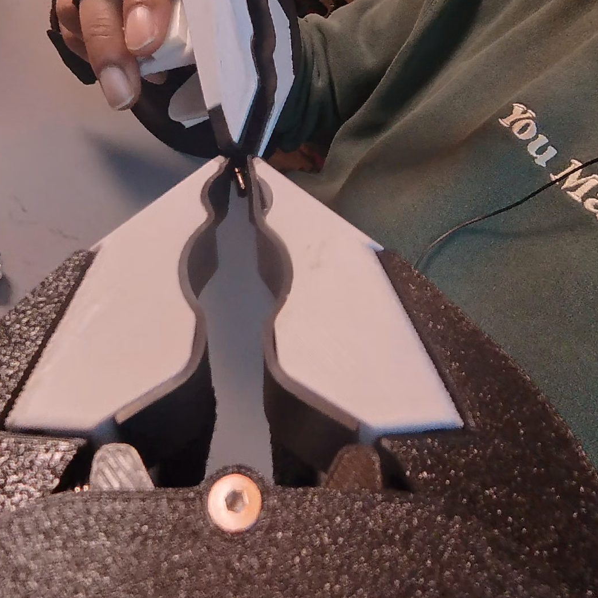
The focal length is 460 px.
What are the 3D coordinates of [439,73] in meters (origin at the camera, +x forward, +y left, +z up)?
(0.354, -0.112, 0.182)

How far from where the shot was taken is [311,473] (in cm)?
21.5

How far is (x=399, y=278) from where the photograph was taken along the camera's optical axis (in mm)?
94

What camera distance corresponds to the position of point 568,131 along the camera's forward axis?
26.0 centimetres

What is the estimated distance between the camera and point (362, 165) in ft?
1.081

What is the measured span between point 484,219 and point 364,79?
218 millimetres

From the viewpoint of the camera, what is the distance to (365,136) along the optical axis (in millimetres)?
400

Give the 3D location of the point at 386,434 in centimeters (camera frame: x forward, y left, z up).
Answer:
(7.0, -1.1, -1.8)

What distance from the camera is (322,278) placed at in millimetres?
92

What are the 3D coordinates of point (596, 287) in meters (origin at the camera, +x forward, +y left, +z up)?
(0.234, -0.137, 0.009)

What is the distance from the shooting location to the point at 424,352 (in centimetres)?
8.1

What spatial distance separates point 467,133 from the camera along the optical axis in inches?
11.54

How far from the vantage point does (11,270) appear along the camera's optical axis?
18.0cm
